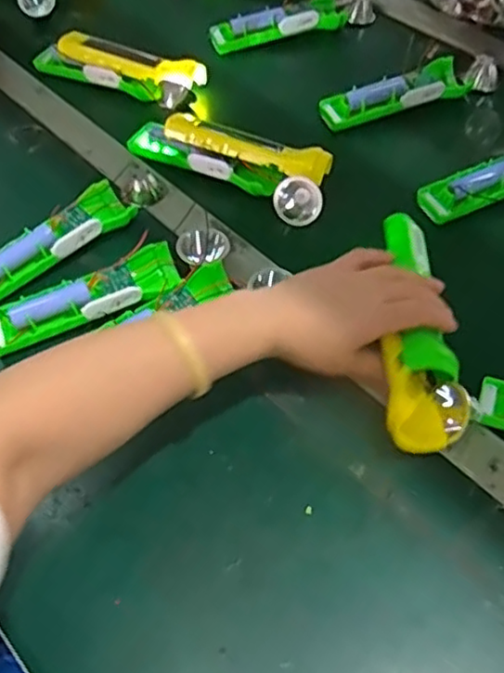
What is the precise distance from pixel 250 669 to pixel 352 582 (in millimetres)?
84

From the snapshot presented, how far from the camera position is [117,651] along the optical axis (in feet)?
1.265

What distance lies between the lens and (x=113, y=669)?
38.0 centimetres

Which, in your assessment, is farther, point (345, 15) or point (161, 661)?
point (345, 15)

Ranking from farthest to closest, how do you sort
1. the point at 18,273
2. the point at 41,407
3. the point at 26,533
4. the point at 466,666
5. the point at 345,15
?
the point at 345,15 → the point at 18,273 → the point at 26,533 → the point at 466,666 → the point at 41,407

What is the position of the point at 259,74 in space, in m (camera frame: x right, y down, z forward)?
(0.009, -0.329, 0.828)

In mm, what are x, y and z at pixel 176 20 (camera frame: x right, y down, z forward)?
(-113, -473, 990)

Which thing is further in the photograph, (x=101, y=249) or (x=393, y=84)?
(x=393, y=84)

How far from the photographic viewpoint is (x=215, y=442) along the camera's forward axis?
0.469 metres

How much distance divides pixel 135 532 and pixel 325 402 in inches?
6.67

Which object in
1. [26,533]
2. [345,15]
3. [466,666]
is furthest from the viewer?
[345,15]

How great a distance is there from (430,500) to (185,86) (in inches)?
19.85

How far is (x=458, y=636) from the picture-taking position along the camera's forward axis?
388 mm

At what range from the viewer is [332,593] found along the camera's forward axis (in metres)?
0.405

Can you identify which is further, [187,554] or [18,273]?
[18,273]

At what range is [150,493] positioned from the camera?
44.5 cm

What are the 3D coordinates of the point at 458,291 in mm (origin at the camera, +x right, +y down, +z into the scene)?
(206, -45, 643)

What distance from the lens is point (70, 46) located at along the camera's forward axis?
73.0cm

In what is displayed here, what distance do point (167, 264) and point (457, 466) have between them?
28.6cm

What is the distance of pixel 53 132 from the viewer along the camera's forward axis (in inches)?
27.10

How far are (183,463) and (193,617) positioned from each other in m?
0.108

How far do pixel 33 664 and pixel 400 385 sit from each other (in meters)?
0.295

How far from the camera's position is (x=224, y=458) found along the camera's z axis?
462 millimetres
